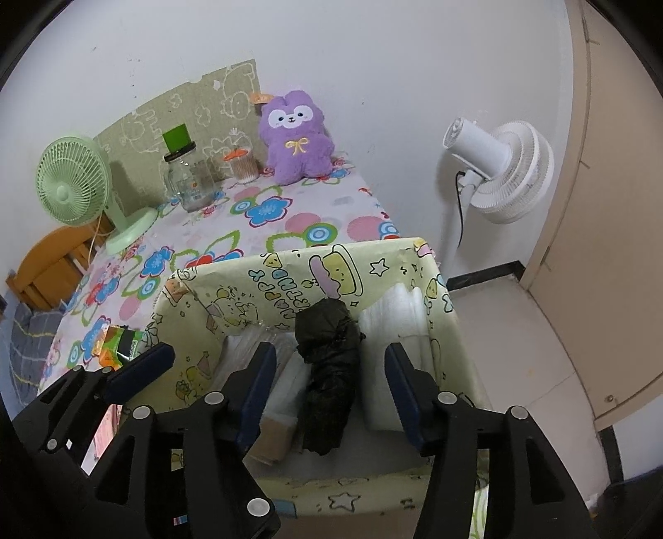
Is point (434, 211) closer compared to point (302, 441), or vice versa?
point (302, 441)

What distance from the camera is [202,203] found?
465mm

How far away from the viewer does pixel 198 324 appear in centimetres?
19.0

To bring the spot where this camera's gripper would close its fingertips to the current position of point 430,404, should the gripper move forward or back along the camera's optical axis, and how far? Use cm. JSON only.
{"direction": "back", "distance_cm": 5.7}

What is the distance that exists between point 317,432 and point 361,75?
65.0 cm

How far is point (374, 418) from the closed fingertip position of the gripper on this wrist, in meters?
0.059

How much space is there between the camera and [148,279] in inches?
13.50

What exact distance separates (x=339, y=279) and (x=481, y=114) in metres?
0.729

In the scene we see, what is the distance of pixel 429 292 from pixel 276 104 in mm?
507

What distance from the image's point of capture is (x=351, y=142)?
56.4cm

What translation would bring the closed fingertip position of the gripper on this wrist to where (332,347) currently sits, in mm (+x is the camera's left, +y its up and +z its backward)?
(-1, -4, -31)

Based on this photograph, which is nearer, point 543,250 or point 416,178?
point 416,178

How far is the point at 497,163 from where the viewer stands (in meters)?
0.439

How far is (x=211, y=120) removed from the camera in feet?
1.501

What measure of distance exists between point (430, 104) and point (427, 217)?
370mm

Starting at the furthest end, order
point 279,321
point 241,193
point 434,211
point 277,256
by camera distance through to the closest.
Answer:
point 434,211
point 241,193
point 279,321
point 277,256

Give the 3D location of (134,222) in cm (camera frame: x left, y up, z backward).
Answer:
(47.6, 15.0, -47.5)

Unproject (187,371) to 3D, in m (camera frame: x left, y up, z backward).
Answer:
(0.109, -0.067, -0.166)

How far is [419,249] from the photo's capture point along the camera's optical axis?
15.7cm

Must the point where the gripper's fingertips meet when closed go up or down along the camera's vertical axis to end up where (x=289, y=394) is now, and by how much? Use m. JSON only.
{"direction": "down", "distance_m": 0.045}

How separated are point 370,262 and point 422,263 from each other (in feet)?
0.114

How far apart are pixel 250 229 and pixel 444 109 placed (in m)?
0.585

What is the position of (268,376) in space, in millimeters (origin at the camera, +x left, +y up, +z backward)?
(26, -39, -100)

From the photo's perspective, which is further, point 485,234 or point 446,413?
point 485,234

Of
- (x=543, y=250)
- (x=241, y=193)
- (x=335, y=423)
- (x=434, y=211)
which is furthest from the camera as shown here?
(x=543, y=250)

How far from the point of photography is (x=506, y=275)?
1.117m

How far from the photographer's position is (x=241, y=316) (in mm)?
204
